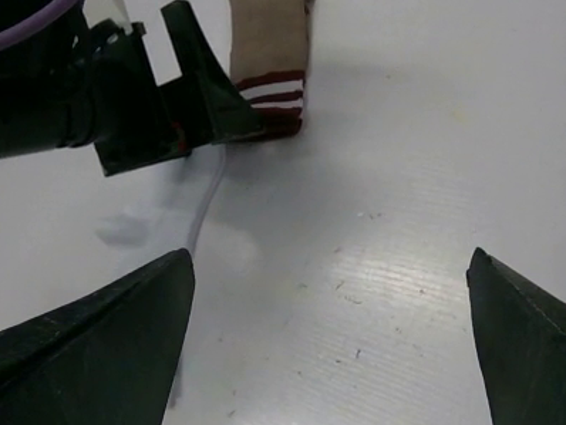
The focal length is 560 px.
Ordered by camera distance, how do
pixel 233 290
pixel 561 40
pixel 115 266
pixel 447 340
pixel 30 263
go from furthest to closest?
pixel 30 263 → pixel 115 266 → pixel 233 290 → pixel 561 40 → pixel 447 340

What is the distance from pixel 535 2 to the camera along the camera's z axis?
0.413 m

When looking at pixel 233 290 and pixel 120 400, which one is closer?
pixel 120 400

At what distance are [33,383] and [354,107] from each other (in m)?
0.406

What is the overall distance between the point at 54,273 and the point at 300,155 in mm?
268

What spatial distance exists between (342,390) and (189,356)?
0.133 metres

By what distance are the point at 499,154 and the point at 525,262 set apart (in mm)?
82

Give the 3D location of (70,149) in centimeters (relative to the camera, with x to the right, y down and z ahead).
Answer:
(-21.9, -6.5, 60.7)

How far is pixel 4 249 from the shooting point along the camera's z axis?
1.978 ft

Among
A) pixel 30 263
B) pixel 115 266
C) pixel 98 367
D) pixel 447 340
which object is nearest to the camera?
pixel 98 367

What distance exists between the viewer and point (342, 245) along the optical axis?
0.427 meters

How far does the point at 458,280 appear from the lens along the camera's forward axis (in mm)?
377

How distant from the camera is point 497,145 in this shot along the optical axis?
39.3cm

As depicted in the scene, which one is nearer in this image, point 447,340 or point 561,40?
point 447,340

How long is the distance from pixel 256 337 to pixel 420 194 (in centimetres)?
16.6

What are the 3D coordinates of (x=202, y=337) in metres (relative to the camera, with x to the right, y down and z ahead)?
(-0.063, 0.100, 0.459)

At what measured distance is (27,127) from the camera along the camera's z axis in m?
0.337

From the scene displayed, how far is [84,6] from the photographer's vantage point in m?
0.377

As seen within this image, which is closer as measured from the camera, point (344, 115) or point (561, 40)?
point (561, 40)

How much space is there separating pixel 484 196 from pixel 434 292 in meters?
0.077

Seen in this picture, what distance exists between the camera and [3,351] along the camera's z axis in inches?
3.42

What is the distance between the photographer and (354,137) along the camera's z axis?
1.482 feet

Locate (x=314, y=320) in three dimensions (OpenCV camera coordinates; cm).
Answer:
(2.5, 8.0, 41.9)
